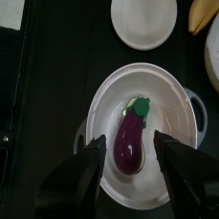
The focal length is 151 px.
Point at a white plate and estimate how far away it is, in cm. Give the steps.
Location: (144, 19)
Opposite edges: (113, 25), (174, 25)
Apparent size = 174 - 113 = 61 px
True size ≈ 9.5 cm
Depth = focal length · true size / apparent size = 151 · 9.5 / 61 = 23.5 cm
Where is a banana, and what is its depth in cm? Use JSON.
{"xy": [202, 14], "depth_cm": 21.5}
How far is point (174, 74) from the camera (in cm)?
23.1
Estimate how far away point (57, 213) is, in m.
0.069
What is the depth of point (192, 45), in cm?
23.8
